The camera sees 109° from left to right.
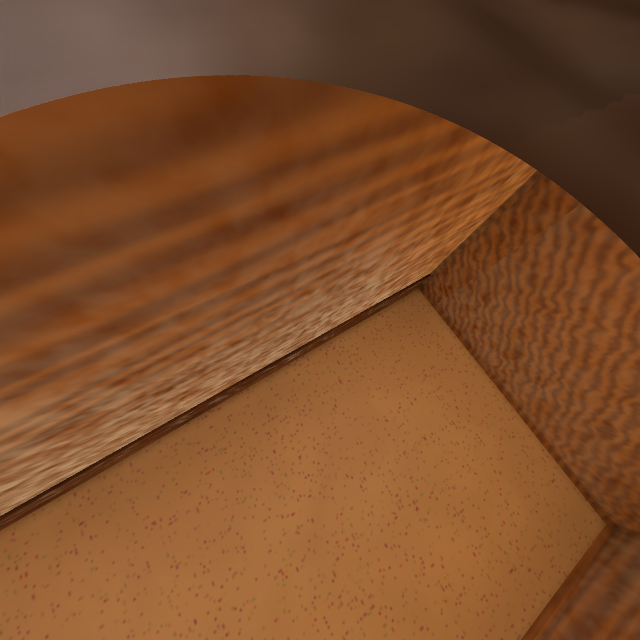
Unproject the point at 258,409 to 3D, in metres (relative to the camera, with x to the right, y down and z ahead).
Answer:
(-0.256, 0.373, 0.936)

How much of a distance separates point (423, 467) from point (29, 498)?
4.318 ft

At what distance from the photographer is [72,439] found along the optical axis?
0.463 meters

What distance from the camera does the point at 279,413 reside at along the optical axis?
3.081 feet

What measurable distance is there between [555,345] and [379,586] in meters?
1.045

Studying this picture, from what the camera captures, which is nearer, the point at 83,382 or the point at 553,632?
the point at 83,382

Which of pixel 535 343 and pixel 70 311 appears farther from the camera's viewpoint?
pixel 535 343

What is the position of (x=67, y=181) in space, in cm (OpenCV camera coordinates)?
(-14.8, -8.1, 13.2)

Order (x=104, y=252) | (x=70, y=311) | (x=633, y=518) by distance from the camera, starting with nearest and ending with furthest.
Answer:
1. (x=104, y=252)
2. (x=70, y=311)
3. (x=633, y=518)

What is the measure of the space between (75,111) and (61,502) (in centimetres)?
124.9

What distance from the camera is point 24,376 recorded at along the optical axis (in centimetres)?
24.4

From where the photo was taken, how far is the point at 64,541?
741mm

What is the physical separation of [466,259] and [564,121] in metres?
1.111

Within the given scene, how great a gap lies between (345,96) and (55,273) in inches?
10.31

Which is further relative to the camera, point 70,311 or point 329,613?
point 329,613

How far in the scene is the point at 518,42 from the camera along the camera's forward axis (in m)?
0.019

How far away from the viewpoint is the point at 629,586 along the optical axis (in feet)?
2.486

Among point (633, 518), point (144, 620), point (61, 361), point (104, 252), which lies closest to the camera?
point (104, 252)

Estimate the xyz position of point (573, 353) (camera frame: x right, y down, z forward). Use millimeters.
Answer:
(854, 113, 758)

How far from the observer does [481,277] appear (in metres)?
0.909

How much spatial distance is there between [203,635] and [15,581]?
1.995 feet

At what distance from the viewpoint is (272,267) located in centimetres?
32.3

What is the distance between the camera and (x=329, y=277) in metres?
0.468
